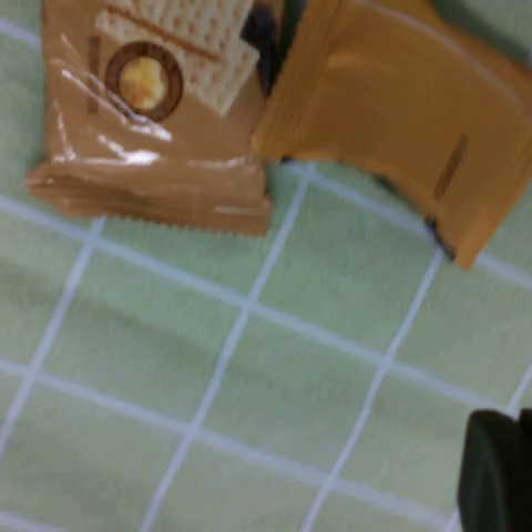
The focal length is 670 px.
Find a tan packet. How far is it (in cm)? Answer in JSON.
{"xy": [387, 91], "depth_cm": 16.2}
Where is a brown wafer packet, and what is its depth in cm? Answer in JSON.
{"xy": [155, 104], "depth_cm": 15.4}
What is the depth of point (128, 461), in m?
0.18
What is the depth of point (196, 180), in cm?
16.4
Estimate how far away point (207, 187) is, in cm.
16.5
